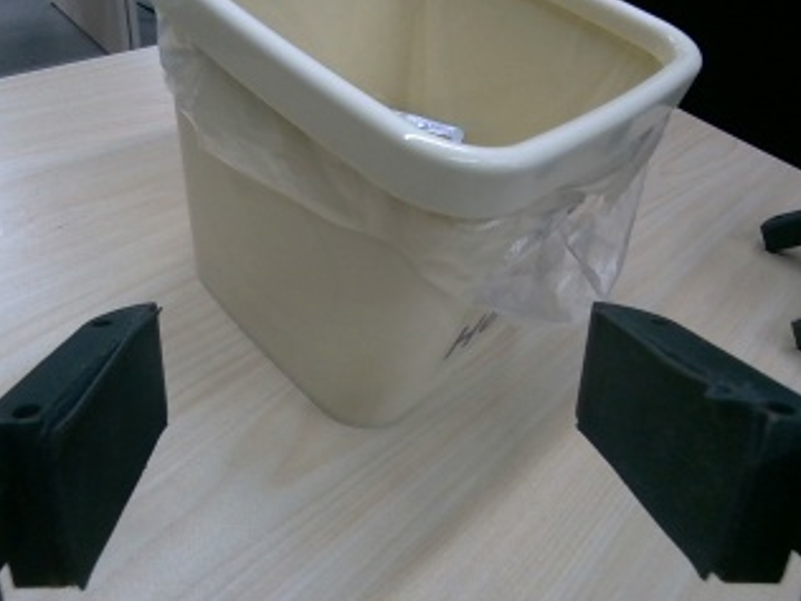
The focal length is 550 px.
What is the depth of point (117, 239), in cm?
29.9
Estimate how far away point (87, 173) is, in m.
0.332
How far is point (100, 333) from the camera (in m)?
0.085
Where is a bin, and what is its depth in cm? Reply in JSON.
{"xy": [328, 297], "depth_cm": 19.8}
